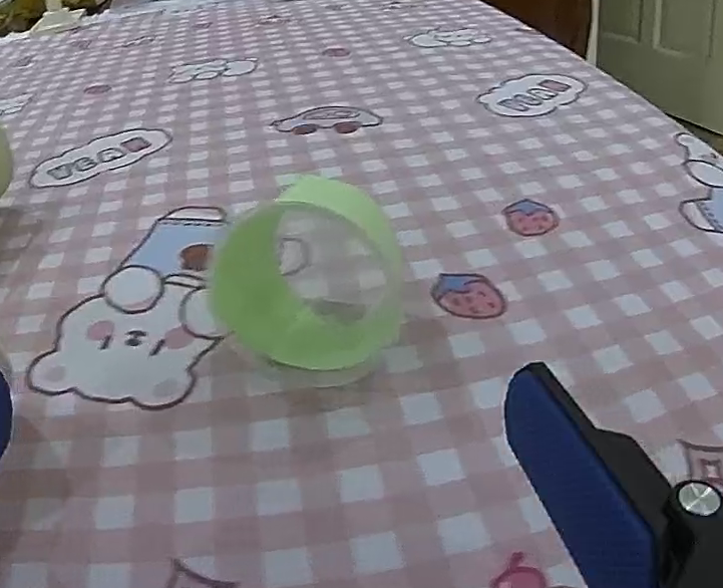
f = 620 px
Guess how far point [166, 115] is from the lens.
approximately 16.4 inches
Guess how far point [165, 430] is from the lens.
approximately 7.6 inches
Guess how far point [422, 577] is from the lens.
approximately 6.0 inches
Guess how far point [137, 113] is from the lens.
approximately 16.7 inches
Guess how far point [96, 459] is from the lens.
approximately 7.2 inches
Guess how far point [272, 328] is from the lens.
approximately 8.6 inches
